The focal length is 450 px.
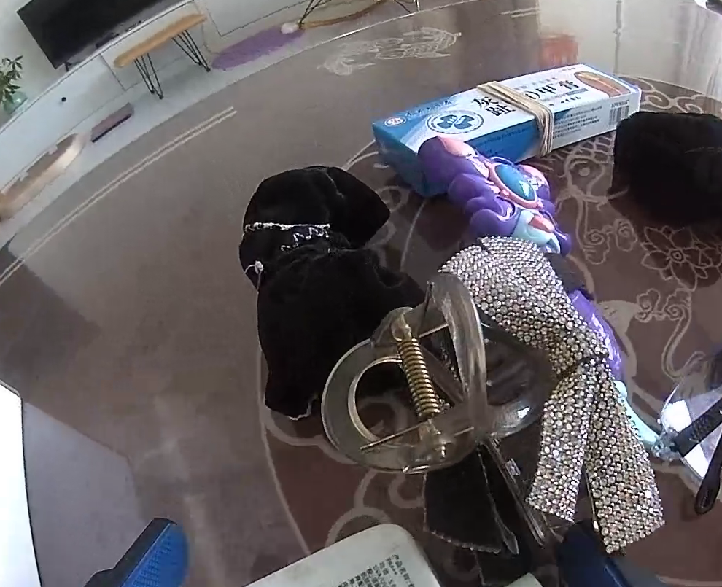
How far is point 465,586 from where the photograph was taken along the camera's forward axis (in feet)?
0.343

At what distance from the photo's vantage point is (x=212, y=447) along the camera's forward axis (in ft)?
0.515

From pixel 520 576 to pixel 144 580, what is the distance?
0.306 ft

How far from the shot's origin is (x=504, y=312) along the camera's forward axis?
0.109 m

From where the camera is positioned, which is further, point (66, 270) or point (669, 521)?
point (66, 270)

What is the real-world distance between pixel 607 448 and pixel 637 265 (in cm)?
9.6

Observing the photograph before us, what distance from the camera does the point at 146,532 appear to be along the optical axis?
0.288ft

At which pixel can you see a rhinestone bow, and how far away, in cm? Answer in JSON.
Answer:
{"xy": [572, 401], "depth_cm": 9.3}

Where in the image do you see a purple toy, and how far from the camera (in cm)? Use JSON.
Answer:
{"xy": [497, 197], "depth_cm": 15.1}

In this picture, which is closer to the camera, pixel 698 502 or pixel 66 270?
pixel 698 502

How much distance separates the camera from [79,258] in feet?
0.900

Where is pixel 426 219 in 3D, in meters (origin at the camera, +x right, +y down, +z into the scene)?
(0.028, -0.033, 0.196)

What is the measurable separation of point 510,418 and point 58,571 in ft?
0.646

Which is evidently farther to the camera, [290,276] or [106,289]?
[106,289]

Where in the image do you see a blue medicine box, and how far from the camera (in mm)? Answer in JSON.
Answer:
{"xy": [510, 114], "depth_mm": 188}

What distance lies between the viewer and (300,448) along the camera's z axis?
5.81 inches

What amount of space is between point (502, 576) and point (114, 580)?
9.6 cm

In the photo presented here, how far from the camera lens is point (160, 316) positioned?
0.209m

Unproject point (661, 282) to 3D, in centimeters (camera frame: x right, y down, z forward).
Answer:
(11.6, -1.1, 14.7)

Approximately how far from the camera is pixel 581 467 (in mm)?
85
